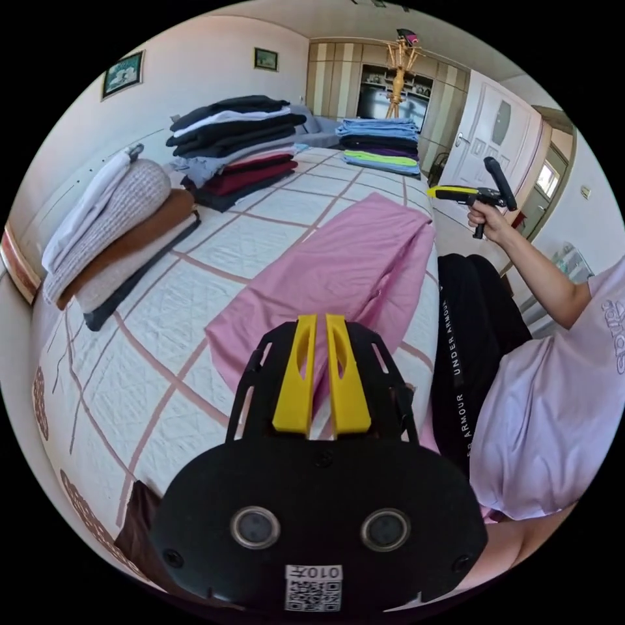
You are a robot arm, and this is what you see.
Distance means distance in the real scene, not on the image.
Question: What's the distance between point (411, 347) and point (230, 189)?
Answer: Roughly 626 mm.

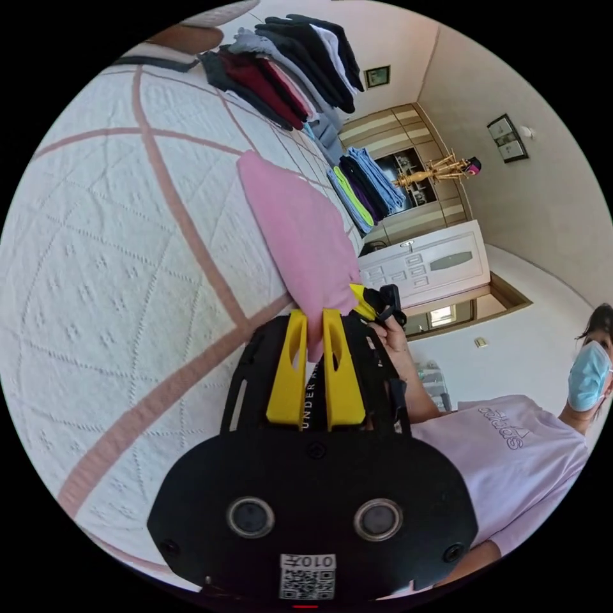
Question: What's the distance between point (404, 279) and point (269, 438)?
Answer: Roughly 2821 mm.

